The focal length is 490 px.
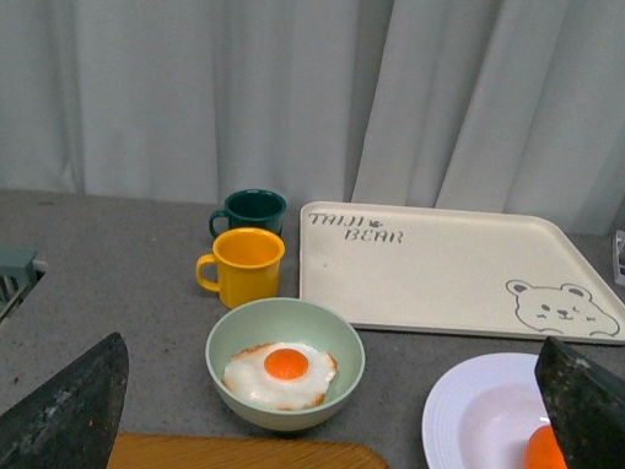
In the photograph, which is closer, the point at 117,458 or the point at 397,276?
the point at 117,458

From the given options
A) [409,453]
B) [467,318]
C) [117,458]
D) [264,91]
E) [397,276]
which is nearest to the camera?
[117,458]

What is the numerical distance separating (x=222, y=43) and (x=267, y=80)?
2.83 inches

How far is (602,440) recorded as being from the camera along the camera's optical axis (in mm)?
82

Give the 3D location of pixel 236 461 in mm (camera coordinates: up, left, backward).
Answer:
(-171, 57, -357)

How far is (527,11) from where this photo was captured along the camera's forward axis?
0.598m

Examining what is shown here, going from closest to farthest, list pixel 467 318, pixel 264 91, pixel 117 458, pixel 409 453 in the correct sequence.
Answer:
pixel 117 458 < pixel 409 453 < pixel 467 318 < pixel 264 91

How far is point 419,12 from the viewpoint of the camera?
1.956 ft

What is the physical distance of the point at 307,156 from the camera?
0.699 metres

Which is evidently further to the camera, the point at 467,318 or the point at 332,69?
the point at 332,69

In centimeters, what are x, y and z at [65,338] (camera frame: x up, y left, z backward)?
(-10.4, 24.8, -47.2)

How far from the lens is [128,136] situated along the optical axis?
69.0 centimetres

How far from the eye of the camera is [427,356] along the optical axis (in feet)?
1.638

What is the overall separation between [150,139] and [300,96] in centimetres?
22.2

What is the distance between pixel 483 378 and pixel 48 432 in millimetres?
429

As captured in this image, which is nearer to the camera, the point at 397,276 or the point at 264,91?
the point at 397,276

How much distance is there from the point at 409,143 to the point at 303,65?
0.178 m

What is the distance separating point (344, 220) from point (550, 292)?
0.929 feet

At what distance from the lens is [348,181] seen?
736mm

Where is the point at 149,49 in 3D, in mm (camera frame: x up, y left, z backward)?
(237, 210, -628)

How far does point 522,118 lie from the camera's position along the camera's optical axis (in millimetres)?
664

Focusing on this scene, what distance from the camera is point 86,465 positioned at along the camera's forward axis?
78mm

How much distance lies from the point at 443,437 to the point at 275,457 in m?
0.132
